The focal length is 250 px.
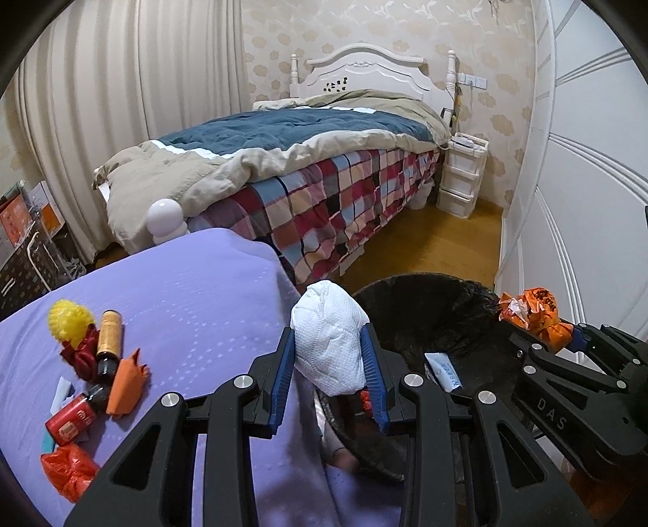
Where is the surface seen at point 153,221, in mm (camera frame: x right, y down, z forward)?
(-240, -71, 277)

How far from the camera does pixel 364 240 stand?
89.9cm

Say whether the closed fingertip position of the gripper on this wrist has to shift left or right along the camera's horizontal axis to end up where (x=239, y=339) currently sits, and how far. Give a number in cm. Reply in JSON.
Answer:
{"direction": "left", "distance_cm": 6.5}

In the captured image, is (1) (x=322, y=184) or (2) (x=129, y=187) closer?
(2) (x=129, y=187)

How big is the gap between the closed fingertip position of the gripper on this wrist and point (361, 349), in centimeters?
2.7

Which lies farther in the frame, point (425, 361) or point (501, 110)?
point (501, 110)

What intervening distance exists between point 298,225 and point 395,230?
3.246 ft

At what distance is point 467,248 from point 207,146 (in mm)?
1406

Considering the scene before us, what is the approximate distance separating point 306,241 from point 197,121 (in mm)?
1868

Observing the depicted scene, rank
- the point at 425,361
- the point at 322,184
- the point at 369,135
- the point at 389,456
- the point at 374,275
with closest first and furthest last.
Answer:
the point at 389,456
the point at 425,361
the point at 322,184
the point at 369,135
the point at 374,275

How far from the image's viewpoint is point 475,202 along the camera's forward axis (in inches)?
65.01

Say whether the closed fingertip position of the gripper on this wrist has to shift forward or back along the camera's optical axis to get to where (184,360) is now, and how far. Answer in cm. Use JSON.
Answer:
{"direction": "forward", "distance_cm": 2.5}

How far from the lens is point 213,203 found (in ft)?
1.278

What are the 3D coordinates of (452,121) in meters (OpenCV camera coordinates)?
(0.946, -1.143, 1.439)

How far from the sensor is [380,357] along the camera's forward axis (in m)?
0.091

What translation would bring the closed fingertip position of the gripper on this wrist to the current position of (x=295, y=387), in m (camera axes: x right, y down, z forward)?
(-0.024, 0.052, 0.043)

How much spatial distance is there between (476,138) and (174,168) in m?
1.863

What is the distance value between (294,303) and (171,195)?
0.886 feet

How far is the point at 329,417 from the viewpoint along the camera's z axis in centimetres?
19.1

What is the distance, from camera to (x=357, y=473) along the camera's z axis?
8.81 inches

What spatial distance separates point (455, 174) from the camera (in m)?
1.429

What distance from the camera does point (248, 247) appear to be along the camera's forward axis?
29.3 cm

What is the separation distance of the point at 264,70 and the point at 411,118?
68.19 inches

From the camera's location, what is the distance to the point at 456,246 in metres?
1.324

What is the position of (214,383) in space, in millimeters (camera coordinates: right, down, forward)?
(-76, 75, 143)

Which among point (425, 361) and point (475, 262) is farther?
point (475, 262)

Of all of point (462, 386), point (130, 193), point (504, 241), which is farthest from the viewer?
point (504, 241)
